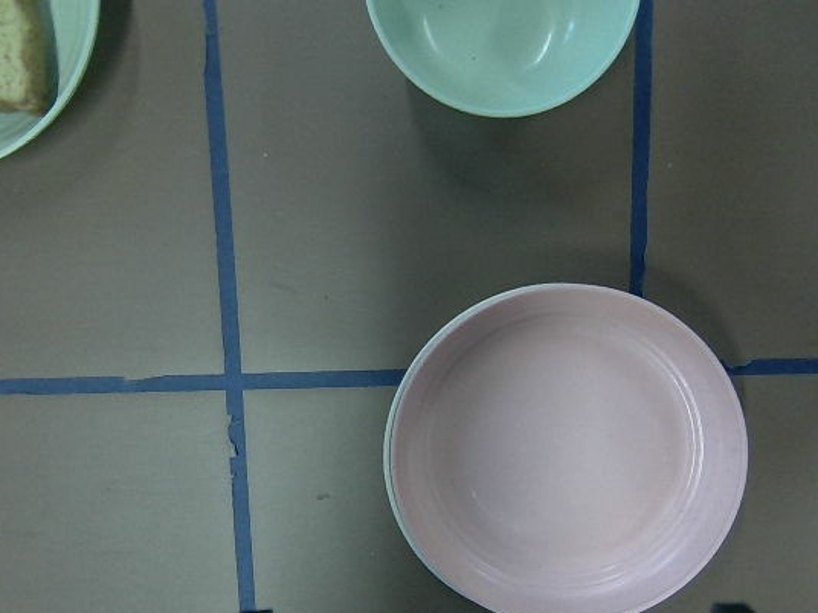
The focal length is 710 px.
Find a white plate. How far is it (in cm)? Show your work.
Pixel: (566, 438)
Edges: (385, 455), (747, 455)
Size in pixels = 747 - 385 = 362 px
True size ≈ 21.2 cm
Distance from the camera = focal length · true size / size in pixels = 710 · 21.2 / 362 = 41.6 cm
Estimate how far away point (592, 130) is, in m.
0.415
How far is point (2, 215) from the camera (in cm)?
41.3
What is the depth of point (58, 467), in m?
0.438
